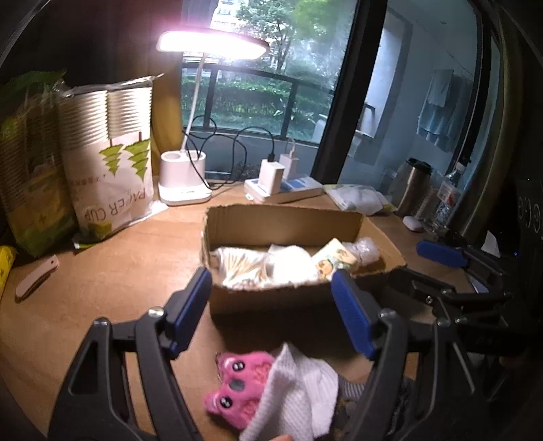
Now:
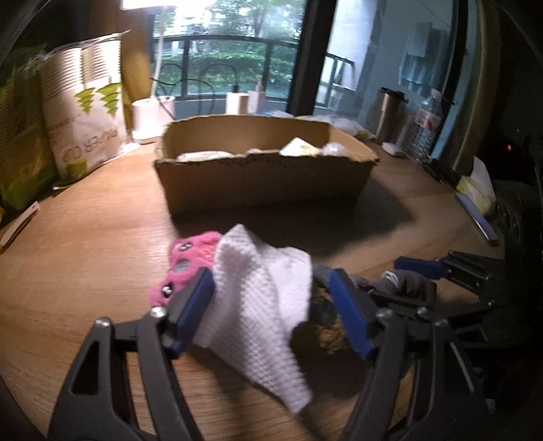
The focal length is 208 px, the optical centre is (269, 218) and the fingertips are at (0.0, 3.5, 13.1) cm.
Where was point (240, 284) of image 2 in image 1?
[283, 398]
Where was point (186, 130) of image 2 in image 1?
[224, 216]
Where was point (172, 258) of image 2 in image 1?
[223, 371]
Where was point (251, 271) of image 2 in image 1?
[293, 391]
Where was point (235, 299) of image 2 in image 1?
[278, 408]
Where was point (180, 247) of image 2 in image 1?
[232, 363]
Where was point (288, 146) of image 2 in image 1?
[325, 248]
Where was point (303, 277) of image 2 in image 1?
[331, 397]
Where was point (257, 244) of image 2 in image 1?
[297, 361]
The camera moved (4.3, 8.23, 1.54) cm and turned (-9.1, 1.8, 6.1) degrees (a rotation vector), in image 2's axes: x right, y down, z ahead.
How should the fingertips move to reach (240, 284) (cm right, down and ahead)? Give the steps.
In image 1: (283, 398)
Lens distortion: too large to triangulate
Depth by eye ~ 12.8 cm
Right of the camera ~ -1.9 cm
Down from the camera ~ 4.2 cm
From the fingertips = (right, down, depth) - fingertips = (-1.9, 4.2, 12.8) - (0.0, 3.5, 13.1) = (-1.9, 0.7, -0.3) cm
Between the fingers? yes
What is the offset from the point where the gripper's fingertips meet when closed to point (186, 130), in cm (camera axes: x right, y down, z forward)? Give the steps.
In image 1: (224, 216)
Lens distortion: too large to triangulate
Depth by eye ~ 25.2 cm
Right of the camera ~ -11.5 cm
Down from the camera ~ -12.3 cm
From the fingertips = (right, down, depth) - fingertips = (-11.5, -12.3, 25.2) - (0.0, 3.5, 13.1) = (-11.5, -15.8, 12.1) cm
Between the fingers? no
